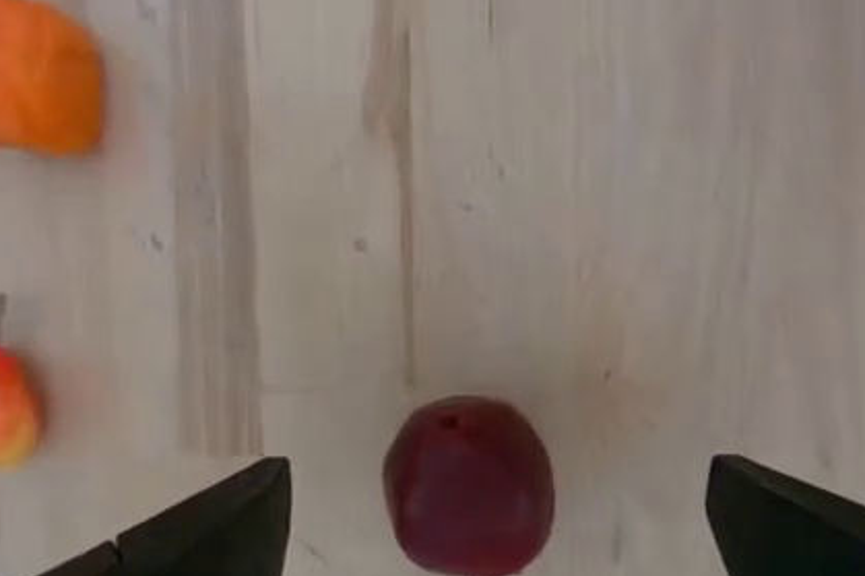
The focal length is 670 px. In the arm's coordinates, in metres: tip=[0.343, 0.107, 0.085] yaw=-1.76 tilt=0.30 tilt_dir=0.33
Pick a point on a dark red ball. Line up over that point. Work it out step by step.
Dark red ball: pixel (467, 486)
Where the gripper would land: (511, 416)
Gap right in the image ≈ -0.011 m
Gap up in the image ≈ -0.014 m
Image right, in the arm's axes = (cos(yaw), sin(yaw)) = (cos(-1.76), sin(-1.76)) = (-0.188, -0.982)
Image up, in the arm's axes = (-sin(yaw), cos(yaw)) = (0.982, -0.188)
Move = gap right × image right + gap up × image up = -0.011 × (-0.188, -0.982) + (-0.014) × (0.982, -0.188) = (-0.012, 0.013) m
New position = tip + move = (0.343, 0.107) + (-0.012, 0.013) = (0.331, 0.120) m
Length of the move = √((-0.012)² + 0.013²) = 0.018 m
Lined up before the move (within 0.02 m)? 0.018 < 0.02, so yes
